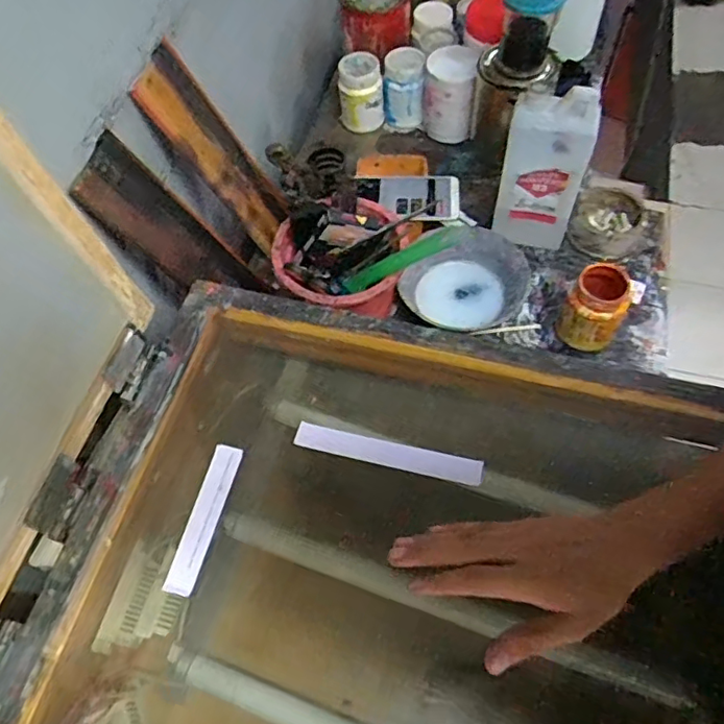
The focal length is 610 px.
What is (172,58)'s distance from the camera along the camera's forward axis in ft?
2.30

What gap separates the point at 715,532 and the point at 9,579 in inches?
20.66

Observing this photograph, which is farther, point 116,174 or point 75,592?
point 116,174

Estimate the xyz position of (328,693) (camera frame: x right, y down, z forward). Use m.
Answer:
(-0.031, 0.305, 0.557)

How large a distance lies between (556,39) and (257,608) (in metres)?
0.94

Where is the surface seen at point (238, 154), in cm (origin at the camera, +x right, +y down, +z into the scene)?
(-16.0, -26.8, 78.4)

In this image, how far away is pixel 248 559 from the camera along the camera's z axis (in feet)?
2.05

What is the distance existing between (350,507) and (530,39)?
0.63 metres

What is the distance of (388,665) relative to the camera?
57.4cm

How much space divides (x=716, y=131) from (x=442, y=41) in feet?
5.82

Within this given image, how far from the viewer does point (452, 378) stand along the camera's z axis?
2.012ft

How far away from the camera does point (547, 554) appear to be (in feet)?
1.43

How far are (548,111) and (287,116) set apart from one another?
64.2cm

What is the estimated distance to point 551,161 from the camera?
701 mm

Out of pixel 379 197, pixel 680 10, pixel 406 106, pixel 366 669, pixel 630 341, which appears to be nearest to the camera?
pixel 366 669

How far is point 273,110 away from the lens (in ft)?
3.79

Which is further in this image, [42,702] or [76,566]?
[76,566]

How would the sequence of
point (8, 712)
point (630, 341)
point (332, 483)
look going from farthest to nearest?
1. point (630, 341)
2. point (332, 483)
3. point (8, 712)

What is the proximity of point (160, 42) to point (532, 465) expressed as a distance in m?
0.63

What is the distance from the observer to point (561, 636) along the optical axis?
422mm

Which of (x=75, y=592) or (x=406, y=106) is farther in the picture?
(x=406, y=106)

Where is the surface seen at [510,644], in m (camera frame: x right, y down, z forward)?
(0.105, 0.200, 0.428)

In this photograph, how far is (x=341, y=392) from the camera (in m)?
0.72
